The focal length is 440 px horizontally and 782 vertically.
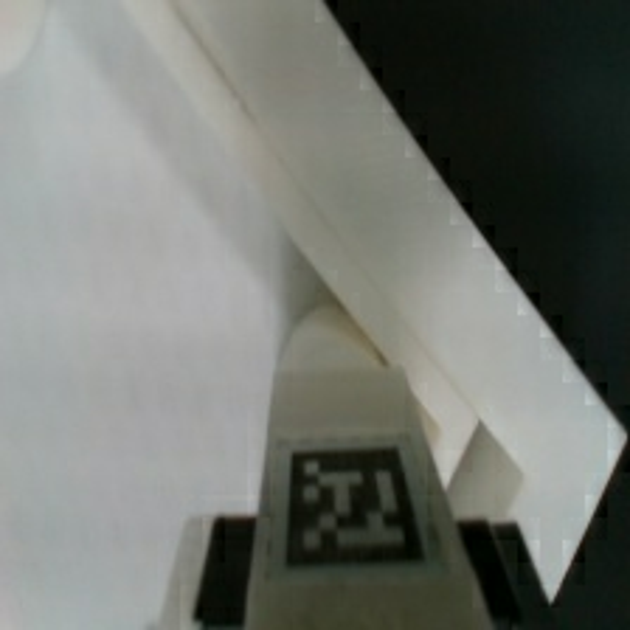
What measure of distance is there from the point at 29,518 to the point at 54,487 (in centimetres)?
1.1

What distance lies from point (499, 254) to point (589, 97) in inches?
1.42

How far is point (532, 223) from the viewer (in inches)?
5.26

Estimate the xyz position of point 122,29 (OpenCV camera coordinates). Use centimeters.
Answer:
(-5.2, -4.2, 11.9)

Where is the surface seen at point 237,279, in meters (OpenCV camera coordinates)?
(-0.024, -0.005, 0.130)

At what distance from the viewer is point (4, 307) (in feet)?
0.420

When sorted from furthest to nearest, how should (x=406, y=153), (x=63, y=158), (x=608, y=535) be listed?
(x=608, y=535) > (x=63, y=158) > (x=406, y=153)

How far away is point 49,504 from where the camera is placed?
0.137m

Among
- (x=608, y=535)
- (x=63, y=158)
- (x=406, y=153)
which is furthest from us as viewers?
(x=608, y=535)

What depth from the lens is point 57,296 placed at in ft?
0.421

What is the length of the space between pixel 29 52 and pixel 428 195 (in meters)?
0.106

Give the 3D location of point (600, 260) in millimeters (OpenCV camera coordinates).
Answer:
(86, -9, 137)

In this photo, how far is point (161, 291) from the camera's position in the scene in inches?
5.09

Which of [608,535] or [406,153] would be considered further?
[608,535]

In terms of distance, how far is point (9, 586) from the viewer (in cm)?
14.1

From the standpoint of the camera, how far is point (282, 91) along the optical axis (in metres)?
0.099

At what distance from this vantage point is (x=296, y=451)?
0.077m

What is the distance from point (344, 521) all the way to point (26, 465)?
11.6cm

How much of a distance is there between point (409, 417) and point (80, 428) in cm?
10.3

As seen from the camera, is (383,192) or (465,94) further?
(465,94)

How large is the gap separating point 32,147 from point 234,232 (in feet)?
0.183

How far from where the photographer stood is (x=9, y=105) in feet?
0.393

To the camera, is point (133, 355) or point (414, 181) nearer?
point (414, 181)
